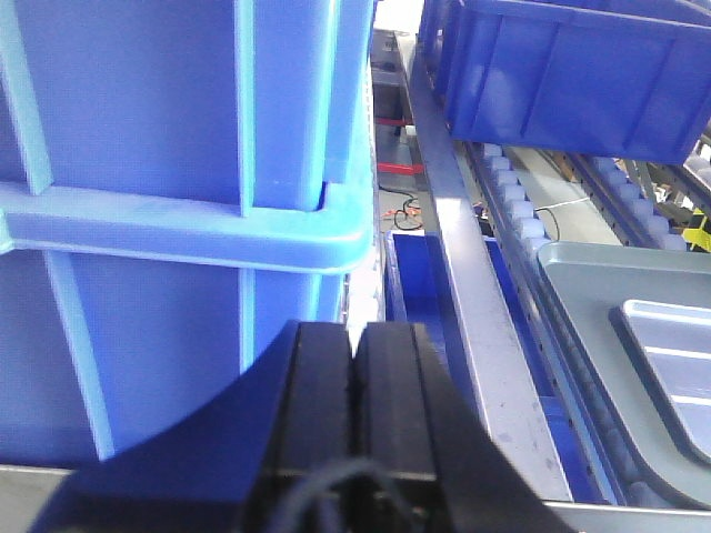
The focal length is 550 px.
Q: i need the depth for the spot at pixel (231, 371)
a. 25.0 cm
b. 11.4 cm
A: a.
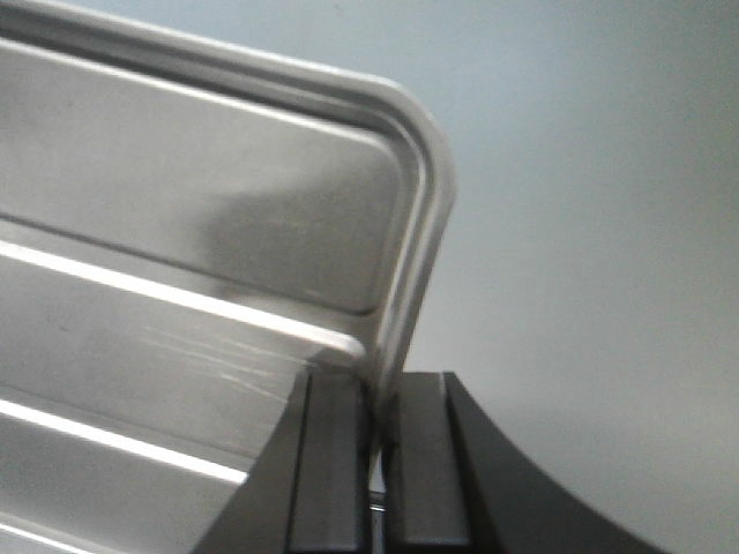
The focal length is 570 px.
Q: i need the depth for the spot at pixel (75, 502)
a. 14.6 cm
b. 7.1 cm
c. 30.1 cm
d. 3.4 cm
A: a.
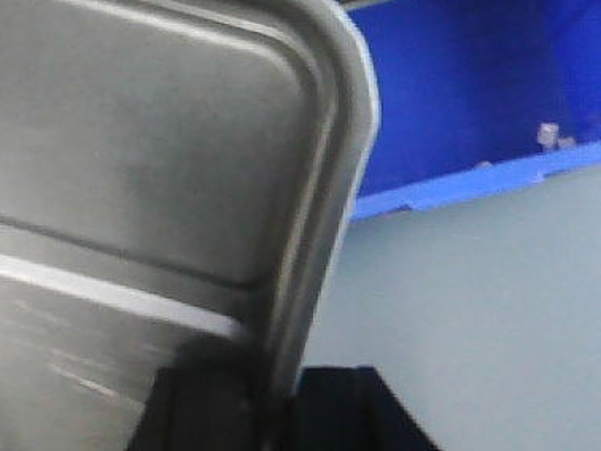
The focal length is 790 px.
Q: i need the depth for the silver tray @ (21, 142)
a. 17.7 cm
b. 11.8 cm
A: b.
